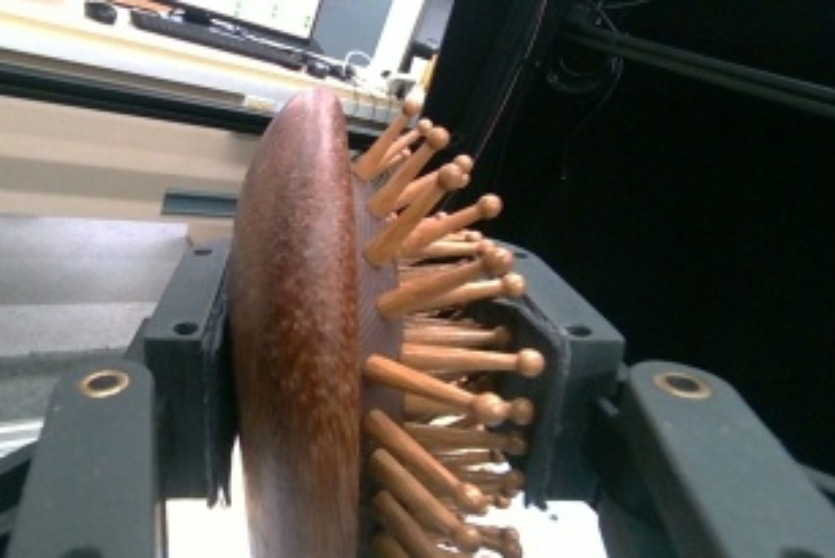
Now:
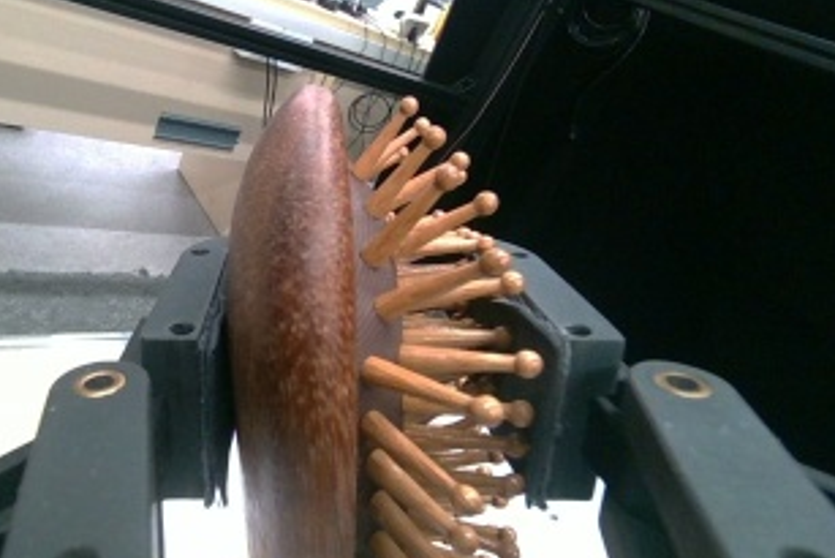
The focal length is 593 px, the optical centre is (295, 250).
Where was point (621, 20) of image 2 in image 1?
[597, 66]
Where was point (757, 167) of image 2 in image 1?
[743, 199]
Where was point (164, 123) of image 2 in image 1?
[170, 199]
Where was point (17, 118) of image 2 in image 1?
[30, 207]
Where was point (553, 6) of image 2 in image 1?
[530, 60]
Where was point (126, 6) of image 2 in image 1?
[127, 105]
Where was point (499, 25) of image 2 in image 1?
[480, 82]
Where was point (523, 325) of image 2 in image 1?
on the gripper
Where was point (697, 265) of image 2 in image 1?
[699, 297]
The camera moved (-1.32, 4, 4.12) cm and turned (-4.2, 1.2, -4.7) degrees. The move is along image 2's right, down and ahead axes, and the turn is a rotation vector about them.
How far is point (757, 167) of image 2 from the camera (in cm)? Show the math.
Match in image 1: (743, 199)
Lens distortion: small
With the camera's turn undone = (743, 199) rotated by (4.2, -1.2, 4.7) degrees = (731, 192)
Disparity in x = 731 - 757 = -26 px
Pixels from centre = 731 - 295 = 436 px
Depth = (focal length * move right - pixels from centre * move ahead) / disparity = (593 * (-1.32) - 436 * 4.12) / (-26) = (-782.76 - 1796.32) / (-26) = -2579.08 / (-26) = 99.2 cm
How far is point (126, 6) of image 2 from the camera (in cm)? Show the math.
Match in image 1: (127, 105)
Lens distortion: small
With the camera's turn undone = (127, 105) rotated by (4.2, -1.2, 4.7) degrees = (124, 43)
Disparity in y = 43 - 6 = 37 px
Pixels from centre = 43 - 250 = -207 px
Depth = (focal length * move down - pixels from centre * move ahead) / disparity = (593 * 4 - (-207) * 4.12) / 37 = (2372 - (-852.84)) / 37 = 3224.84 / 37 = 87.2 cm
